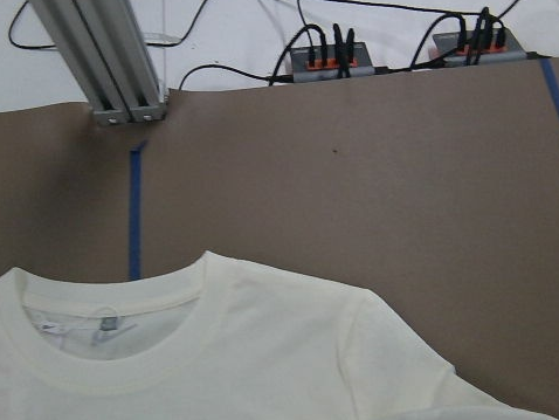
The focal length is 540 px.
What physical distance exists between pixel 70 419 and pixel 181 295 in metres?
0.12

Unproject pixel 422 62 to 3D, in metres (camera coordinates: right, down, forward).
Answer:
(0.176, -0.182, 0.667)

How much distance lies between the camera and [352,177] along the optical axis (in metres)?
0.49

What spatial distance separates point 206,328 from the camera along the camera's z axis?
442 millimetres

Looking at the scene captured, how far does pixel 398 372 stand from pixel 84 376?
9.65 inches

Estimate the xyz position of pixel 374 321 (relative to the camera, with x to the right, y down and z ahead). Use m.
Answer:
(0.076, 0.089, 0.441)

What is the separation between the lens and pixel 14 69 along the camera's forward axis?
26.87 inches

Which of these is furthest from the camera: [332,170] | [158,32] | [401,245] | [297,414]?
[158,32]

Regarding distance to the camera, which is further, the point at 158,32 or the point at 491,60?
the point at 158,32

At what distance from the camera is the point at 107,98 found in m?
0.49

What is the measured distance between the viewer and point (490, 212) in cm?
47.9

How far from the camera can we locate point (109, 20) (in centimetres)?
40.6

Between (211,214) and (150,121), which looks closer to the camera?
(211,214)

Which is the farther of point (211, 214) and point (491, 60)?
point (491, 60)

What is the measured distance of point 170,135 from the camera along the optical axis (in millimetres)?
515

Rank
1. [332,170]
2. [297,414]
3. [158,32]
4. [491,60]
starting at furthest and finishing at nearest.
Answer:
[158,32] → [491,60] → [332,170] → [297,414]

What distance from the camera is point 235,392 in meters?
0.42

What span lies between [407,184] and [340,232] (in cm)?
7.7

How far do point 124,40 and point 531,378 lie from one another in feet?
1.35

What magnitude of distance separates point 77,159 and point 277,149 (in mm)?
191

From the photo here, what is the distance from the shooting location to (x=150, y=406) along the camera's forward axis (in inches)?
16.47

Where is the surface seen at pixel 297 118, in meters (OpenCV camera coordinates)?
(0.017, -0.088, 0.521)

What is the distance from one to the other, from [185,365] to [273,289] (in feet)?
0.30
